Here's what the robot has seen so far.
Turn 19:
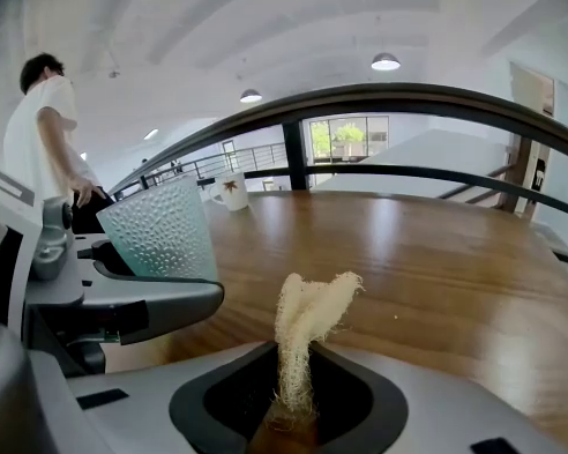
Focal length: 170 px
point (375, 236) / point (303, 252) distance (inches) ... 5
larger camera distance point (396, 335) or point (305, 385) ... point (396, 335)
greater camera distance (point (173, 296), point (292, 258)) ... point (292, 258)
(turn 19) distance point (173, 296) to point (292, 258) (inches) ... 7
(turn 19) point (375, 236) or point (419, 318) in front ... point (419, 318)
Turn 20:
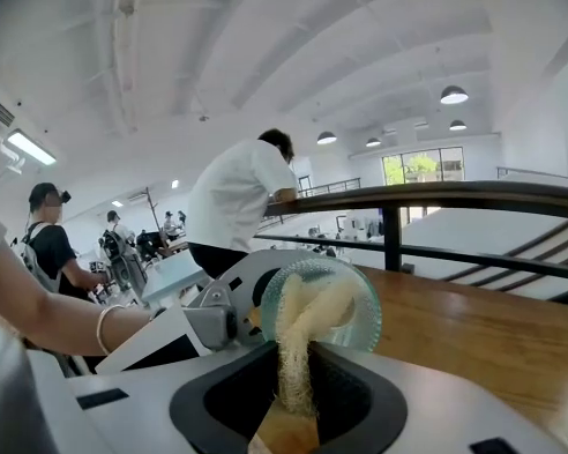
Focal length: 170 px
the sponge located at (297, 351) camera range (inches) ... 3
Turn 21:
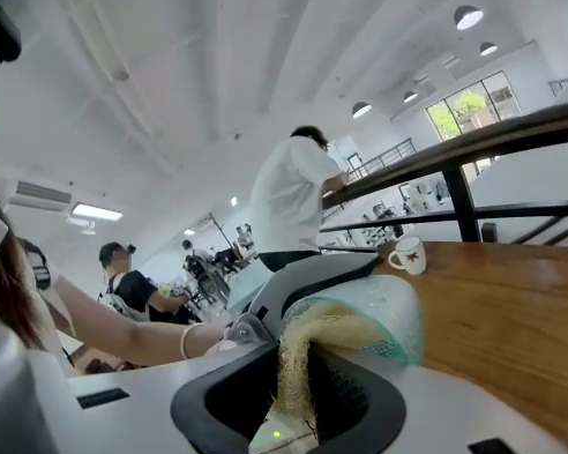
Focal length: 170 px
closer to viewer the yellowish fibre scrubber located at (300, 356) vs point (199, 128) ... yellowish fibre scrubber located at (300, 356)
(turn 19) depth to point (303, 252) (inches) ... 9
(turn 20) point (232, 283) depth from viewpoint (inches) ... 5
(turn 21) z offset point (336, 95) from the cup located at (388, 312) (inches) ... 152
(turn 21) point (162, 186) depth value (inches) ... 138
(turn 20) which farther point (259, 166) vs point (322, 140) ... point (322, 140)
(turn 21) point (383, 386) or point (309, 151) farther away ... point (309, 151)
